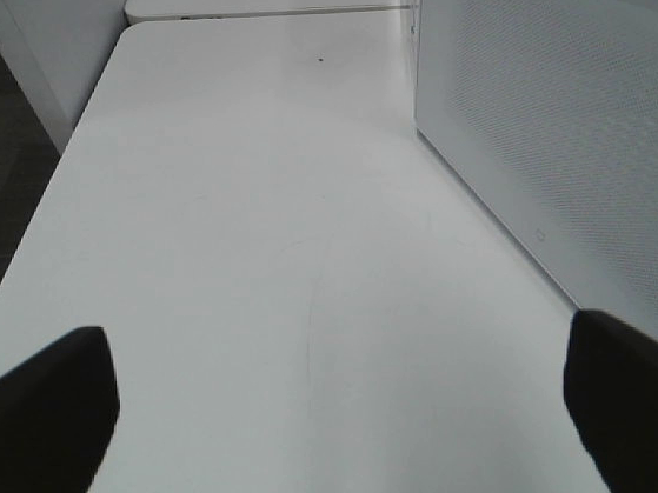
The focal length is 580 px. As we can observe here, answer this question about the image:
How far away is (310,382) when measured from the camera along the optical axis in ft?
1.285

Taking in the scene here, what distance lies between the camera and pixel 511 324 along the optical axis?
1.340 feet

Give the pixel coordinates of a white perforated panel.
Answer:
[579,131]

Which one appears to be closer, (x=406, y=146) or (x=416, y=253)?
(x=416, y=253)

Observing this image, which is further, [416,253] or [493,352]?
[416,253]

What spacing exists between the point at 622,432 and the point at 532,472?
268mm

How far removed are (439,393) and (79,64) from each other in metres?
0.514

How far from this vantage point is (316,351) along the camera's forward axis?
16.01 inches

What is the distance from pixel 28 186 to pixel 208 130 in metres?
1.316

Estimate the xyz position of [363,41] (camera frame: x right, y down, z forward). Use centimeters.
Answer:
(3.9, -23.7, 66.7)

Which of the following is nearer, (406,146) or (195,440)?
(195,440)

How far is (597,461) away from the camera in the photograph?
0.366 ft

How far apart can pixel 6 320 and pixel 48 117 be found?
0.245 meters

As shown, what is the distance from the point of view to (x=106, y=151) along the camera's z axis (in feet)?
1.874

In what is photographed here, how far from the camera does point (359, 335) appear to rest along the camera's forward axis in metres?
0.412

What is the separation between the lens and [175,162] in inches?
21.75

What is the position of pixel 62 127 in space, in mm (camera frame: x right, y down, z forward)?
(-275, -123, 610)

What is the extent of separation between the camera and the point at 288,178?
52.6 cm
